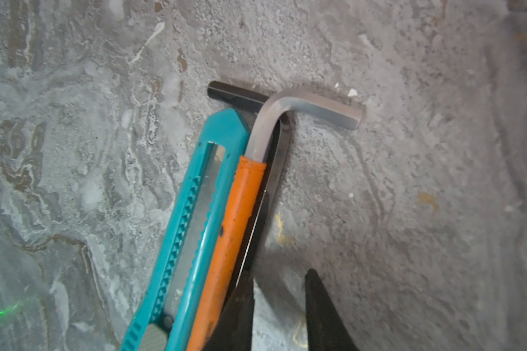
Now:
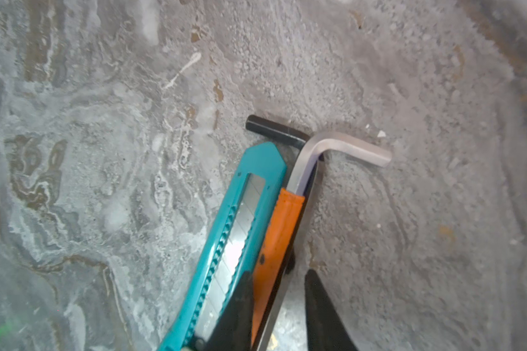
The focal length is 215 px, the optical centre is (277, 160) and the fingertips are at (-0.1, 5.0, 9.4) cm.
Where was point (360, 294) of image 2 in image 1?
[332, 271]
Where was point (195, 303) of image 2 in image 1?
[160, 280]
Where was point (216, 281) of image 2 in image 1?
[182, 257]
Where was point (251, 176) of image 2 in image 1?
[215, 147]
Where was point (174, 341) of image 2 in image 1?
[142, 317]
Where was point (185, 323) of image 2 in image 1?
[152, 299]
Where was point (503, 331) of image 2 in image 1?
[497, 312]
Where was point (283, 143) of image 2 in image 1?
[248, 110]
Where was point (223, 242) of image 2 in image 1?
[187, 217]
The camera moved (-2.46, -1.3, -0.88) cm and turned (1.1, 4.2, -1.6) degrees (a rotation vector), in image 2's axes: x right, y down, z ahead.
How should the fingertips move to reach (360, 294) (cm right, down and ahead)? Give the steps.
In image 1: (332, 271)
Lens distortion: small
Corrected for the turn = (332, 271) rotated by (-1.1, -4.2, 1.6) degrees = (313, 276)
Shift in x = 313 - 360 = -47 px
Pixels from centre = 313 - 277 = 36 px
Depth = (focal length * move right - pixels from centre * move ahead) / shift = (215 * (-2.46) - 36 * (-0.88)) / (-47) = (-528.9 - (-31.68)) / (-47) = -497.22 / (-47) = 10.6 cm
Right of the camera: about 4.1 cm
Down from the camera: about 6.2 cm
Offset = (right, down, depth) - fingertips = (4.1, 6.2, 10.6) - (-0.1, 5.0, 9.4) = (4.2, 1.2, 1.2) cm
Between the fingers? maybe
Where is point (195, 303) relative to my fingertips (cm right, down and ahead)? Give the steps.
In image 1: (160, 280)
Lens distortion: small
Corrected for the turn = (160, 280) rotated by (-1.1, -4.2, 1.6) degrees = (134, 287)
Shift in x = 134 - 195 = -61 px
Pixels from centre = 134 - 277 = -143 px
Depth = (focal length * move right - pixels from centre * move ahead) / shift = (215 * (-2.46) - (-143) * (-0.88)) / (-61) = (-528.9 - 125.84) / (-61) = -654.74 / (-61) = 10.7 cm
Right of the camera: about -4.1 cm
Down from the camera: about 6.7 cm
Offset = (right, down, depth) - fingertips = (-4.1, 6.7, 10.7) - (-0.1, 5.0, 9.4) = (-4.0, 1.7, 1.3) cm
Between the fingers? no
